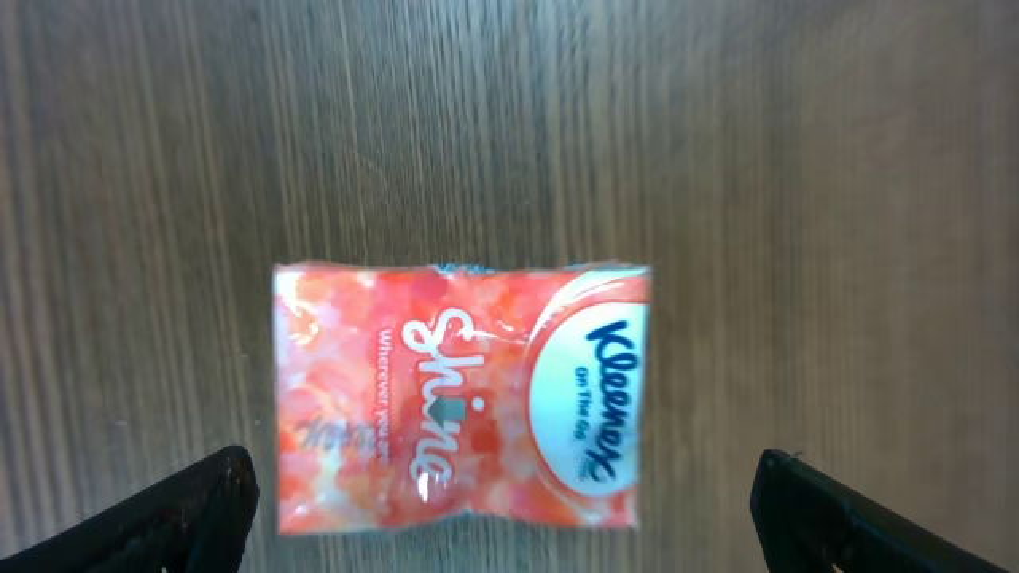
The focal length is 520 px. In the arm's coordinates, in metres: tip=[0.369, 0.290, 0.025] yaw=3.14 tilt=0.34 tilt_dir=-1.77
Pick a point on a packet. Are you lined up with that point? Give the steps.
Packet: pixel (462, 373)
Going straight down, the gripper lands at: (503, 474)
Offset right in the image ≈ -0.008 m
Offset up in the image ≈ 0.019 m
Image right, in the arm's axes = (cos(yaw), sin(yaw)) = (cos(3.14), sin(3.14)) = (-1.000, 0.002)
Image up, in the arm's axes = (-sin(yaw), cos(yaw)) = (-0.002, -1.000)
Move = offset right × image right + offset up × image up = -0.008 × (-1.000, 0.002) + 0.019 × (-0.002, -1.000) = (0.008, -0.019) m
Target = tip + move = (0.369, 0.290) + (0.008, -0.019) = (0.377, 0.271) m
Length of the move = √(0.008² + (-0.019)²) = 0.021 m
Lined up (within 0.02 m)? 0.021 ≥ 0.02, so no
